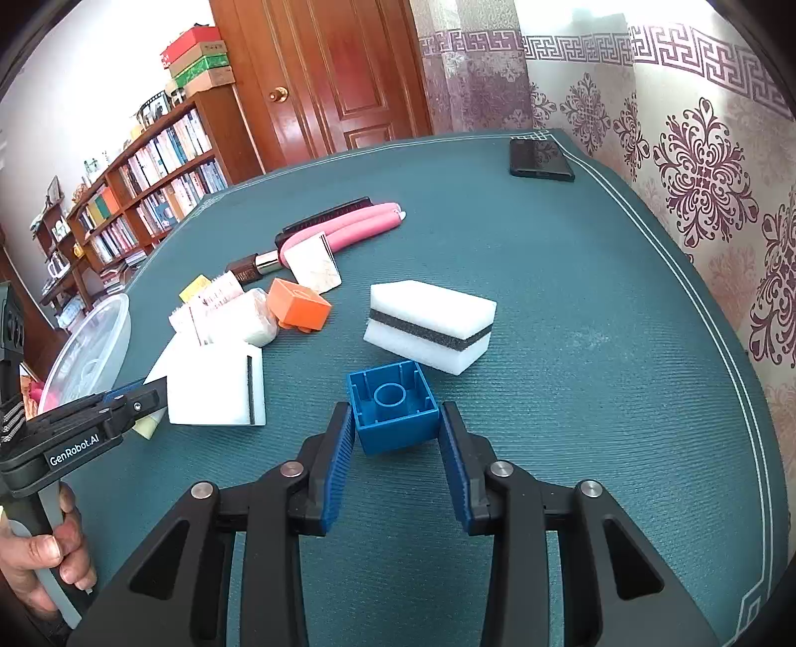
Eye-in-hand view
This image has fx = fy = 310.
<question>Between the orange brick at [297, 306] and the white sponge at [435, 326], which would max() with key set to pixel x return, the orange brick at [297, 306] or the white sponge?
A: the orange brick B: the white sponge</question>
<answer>B</answer>
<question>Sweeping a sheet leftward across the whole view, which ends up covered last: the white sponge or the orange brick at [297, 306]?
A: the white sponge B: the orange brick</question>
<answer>B</answer>
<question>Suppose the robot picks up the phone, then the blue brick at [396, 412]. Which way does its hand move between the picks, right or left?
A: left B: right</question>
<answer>A</answer>
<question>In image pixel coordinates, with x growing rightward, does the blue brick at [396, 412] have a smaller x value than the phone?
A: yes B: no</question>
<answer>A</answer>
